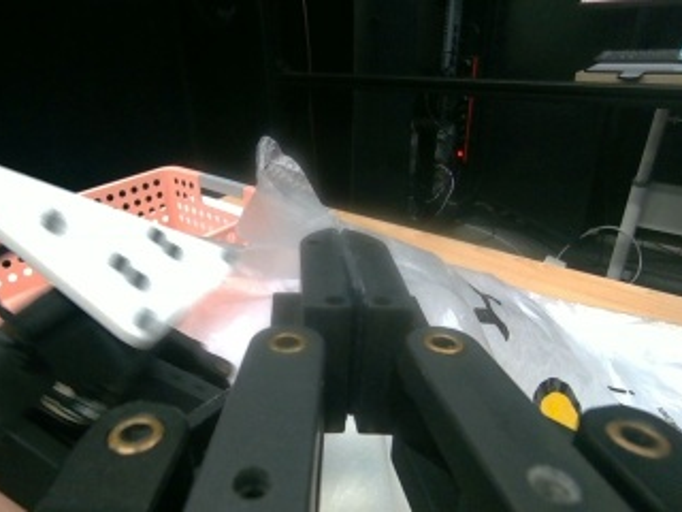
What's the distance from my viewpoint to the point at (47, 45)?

103.0 cm

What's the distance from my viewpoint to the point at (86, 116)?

115.3 cm

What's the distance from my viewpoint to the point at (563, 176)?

177.1 cm

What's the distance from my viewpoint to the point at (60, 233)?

11.3 cm

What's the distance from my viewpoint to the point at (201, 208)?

52.4 cm

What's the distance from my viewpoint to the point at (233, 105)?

147.6 cm

